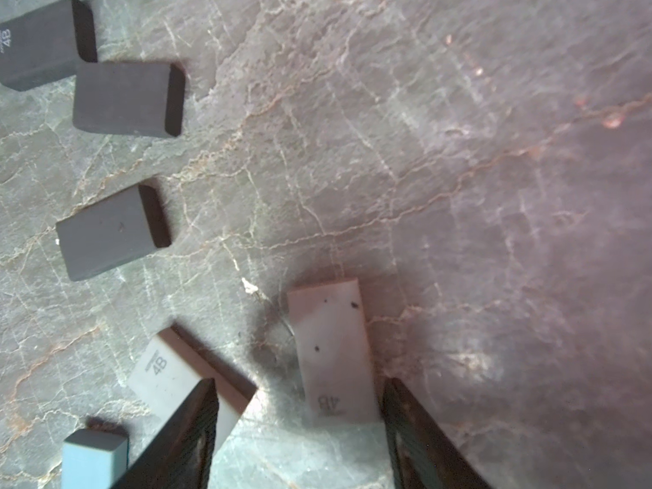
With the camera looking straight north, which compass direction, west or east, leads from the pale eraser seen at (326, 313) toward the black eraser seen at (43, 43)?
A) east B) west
B) west
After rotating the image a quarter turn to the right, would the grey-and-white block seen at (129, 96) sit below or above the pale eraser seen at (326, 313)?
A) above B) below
A) above
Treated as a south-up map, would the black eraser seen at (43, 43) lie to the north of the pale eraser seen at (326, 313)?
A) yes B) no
B) no
